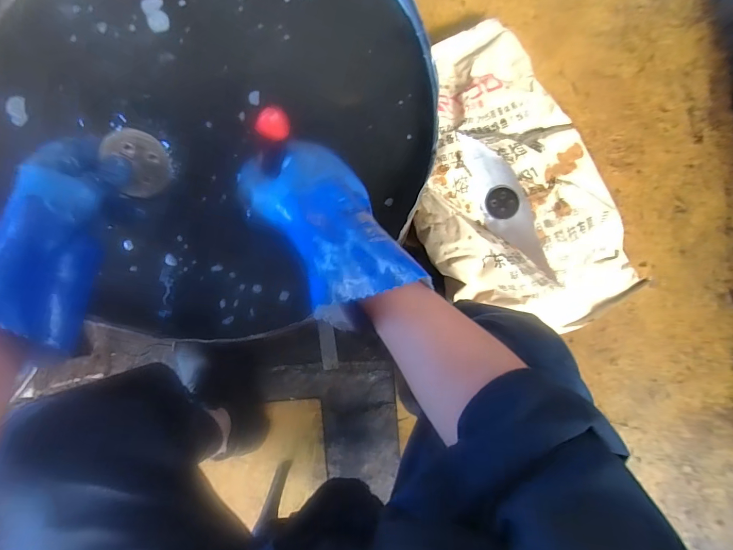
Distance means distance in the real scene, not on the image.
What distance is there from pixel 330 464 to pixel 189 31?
750 millimetres

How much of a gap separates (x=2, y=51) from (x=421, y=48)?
52.5cm

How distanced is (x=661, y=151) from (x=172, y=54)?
0.927 m

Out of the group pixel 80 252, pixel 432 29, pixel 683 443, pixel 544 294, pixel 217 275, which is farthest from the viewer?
pixel 432 29

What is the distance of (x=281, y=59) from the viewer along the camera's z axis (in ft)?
1.659

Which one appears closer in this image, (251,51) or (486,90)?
(251,51)

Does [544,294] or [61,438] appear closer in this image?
[61,438]

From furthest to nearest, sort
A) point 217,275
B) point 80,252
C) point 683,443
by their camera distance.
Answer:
point 683,443
point 217,275
point 80,252

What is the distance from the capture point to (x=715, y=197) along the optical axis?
2.681 ft

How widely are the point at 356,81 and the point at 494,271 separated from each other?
1.237 ft

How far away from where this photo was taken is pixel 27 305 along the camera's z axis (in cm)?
30.1

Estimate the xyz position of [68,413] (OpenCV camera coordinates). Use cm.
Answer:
(-28.6, 13.3, 38.7)

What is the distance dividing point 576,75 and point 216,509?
3.363 feet

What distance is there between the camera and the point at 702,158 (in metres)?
0.850

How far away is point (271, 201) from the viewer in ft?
1.099

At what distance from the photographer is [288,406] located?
0.794m

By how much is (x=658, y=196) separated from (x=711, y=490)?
571 mm

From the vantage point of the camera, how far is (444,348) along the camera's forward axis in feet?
0.910

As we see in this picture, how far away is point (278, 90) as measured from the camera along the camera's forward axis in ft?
1.652

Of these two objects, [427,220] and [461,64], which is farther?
[461,64]

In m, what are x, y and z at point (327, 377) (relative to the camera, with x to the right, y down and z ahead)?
(-0.077, 0.205, 0.798)

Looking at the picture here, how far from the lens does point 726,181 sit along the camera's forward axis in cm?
83.5

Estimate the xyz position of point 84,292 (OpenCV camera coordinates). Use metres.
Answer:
(-0.243, 0.015, 0.348)
